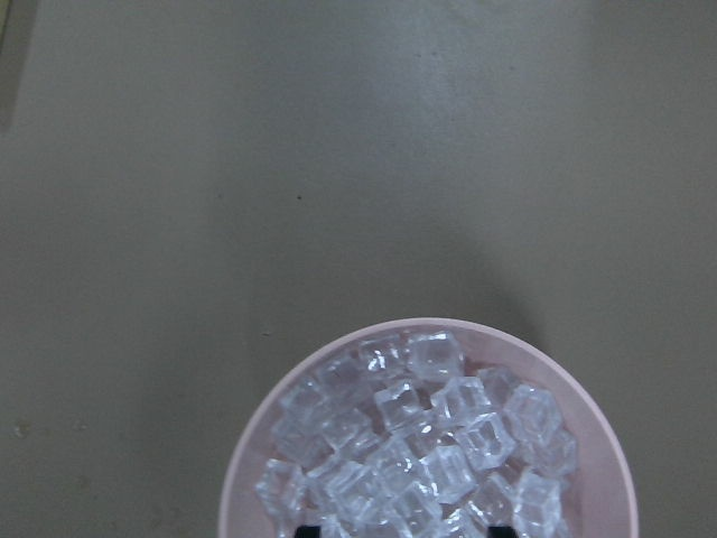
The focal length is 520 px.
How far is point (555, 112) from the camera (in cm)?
36.1
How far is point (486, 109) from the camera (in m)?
0.361
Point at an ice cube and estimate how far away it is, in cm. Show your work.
Pixel: (434, 353)
Edges: (408, 356), (463, 356)
Size in the image = 463 - 408 = 55 px
Physical size ≈ 3.0 cm
Distance from the camera = focal length × physical size / size in the image = 520 × 3.0 / 55 = 28.4 cm
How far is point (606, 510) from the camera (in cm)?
26.3
